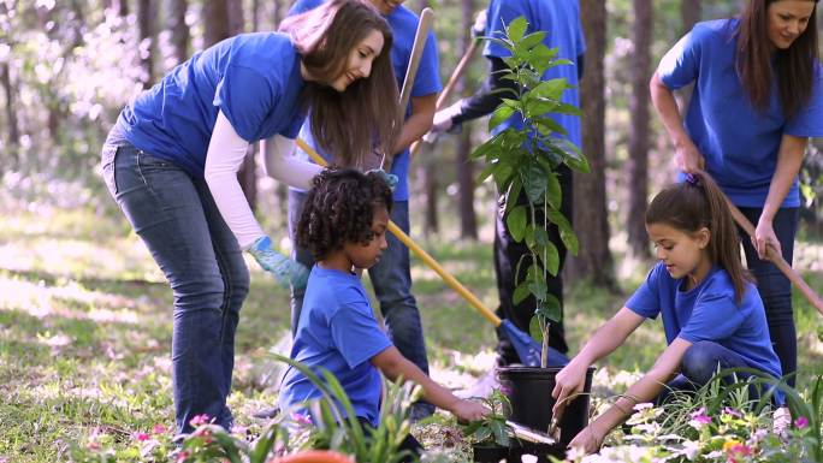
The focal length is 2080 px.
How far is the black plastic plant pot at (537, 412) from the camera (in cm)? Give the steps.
Edge pixels: (498, 372), (594, 372)
Physical size ≈ 31.8 cm
Size in the image = 594 - 498 = 96 px
Distance from the camera = focal length × physical size / size in the image = 2080 × 31.8 / 96 = 689.0 cm
